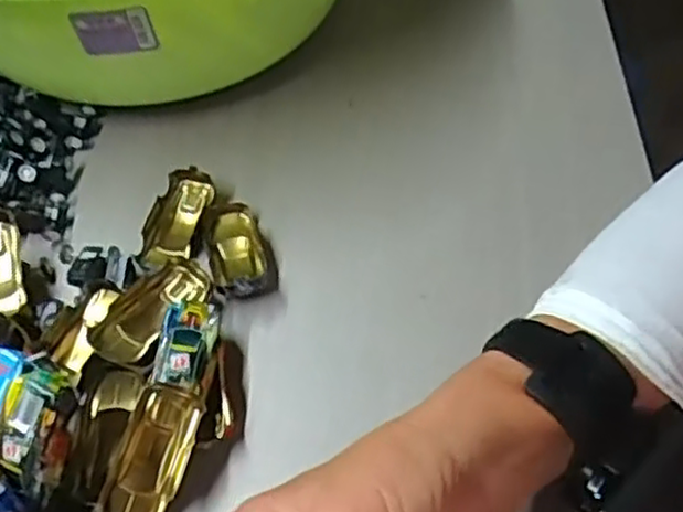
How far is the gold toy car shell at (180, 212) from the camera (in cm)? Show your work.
Endpoints: (195, 167), (151, 271)
Physical size ≈ 6.3 cm
Apparent size = sqrt((195 - 151)^2 + (271 - 167)^2) = 113 px
Focal length ≈ 790 px
Distance = focal length * physical size / apparent size = 790 * 6.3 / 113 = 44.0 cm
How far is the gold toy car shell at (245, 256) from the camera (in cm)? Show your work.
Endpoints: (226, 202), (252, 298)
Physical size ≈ 5.4 cm
Apparent size = sqrt((252 - 226)^2 + (298 - 202)^2) = 99 px
Distance = focal length * physical size / apparent size = 790 * 5.4 / 99 = 43.1 cm
